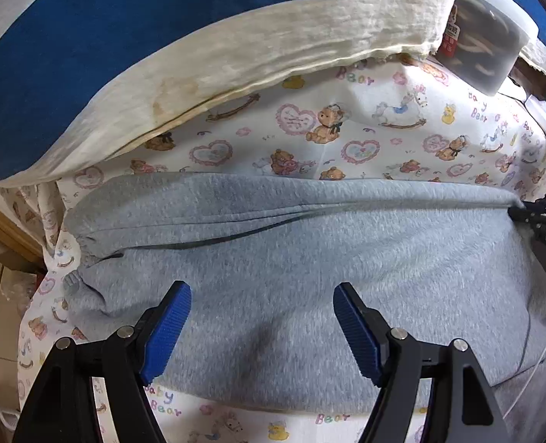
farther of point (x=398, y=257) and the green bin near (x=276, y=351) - not in view
real distance point (x=235, y=133) to the blue-and-cream striped cloth near (x=146, y=55) - 10cm
point (x=97, y=250) camera distance - 20cm
foreground pick, point (x=345, y=42) vs point (x=78, y=214) - point (x=345, y=42)
